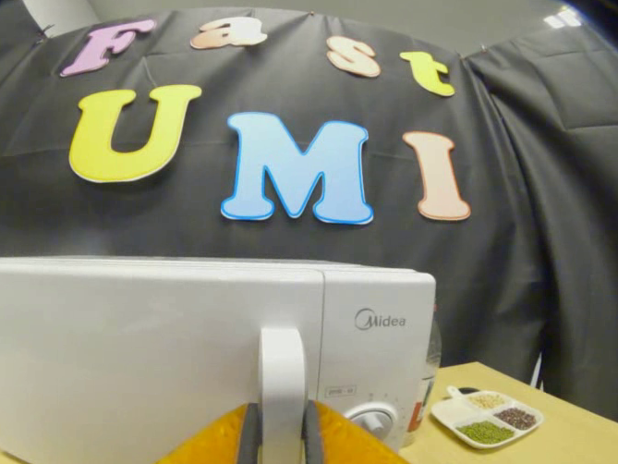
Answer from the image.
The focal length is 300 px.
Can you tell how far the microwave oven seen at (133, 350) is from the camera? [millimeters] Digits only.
136
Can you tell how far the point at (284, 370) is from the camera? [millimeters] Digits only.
128
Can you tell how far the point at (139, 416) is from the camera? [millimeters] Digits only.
128
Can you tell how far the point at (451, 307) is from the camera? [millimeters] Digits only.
685
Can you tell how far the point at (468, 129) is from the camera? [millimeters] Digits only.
874
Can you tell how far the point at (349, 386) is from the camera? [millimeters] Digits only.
159
